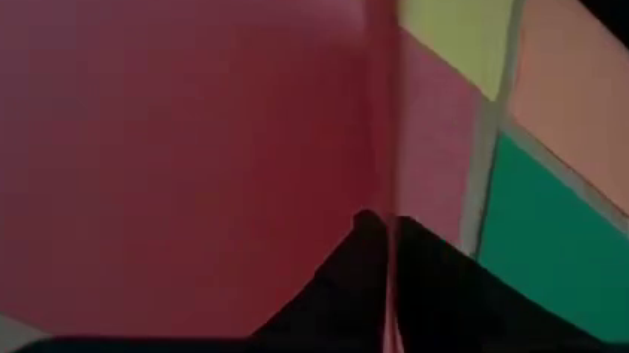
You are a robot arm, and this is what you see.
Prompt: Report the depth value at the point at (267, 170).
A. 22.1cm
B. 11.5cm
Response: A

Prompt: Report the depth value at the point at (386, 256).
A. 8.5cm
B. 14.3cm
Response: A

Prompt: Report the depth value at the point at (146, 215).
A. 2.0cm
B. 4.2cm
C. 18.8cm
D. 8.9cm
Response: C

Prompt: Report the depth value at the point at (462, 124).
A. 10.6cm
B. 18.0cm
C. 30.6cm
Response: C

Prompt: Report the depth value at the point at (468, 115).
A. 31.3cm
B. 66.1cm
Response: A

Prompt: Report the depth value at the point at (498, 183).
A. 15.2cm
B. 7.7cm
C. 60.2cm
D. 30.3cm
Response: D

